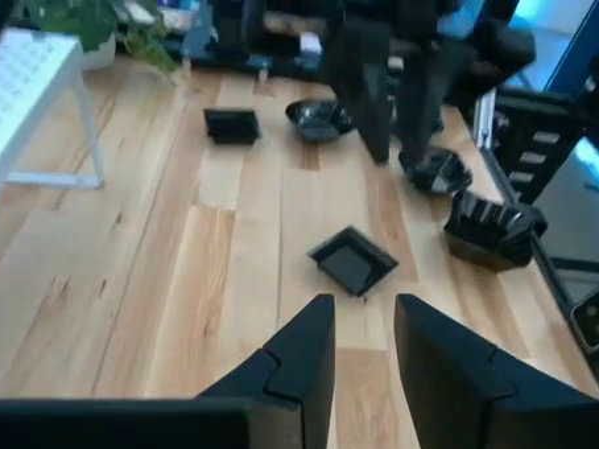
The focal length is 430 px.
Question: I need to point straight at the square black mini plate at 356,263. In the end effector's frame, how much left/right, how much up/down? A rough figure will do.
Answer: Right by 15 mm, down by 99 mm.

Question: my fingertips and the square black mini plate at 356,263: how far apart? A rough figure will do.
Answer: 290 mm.

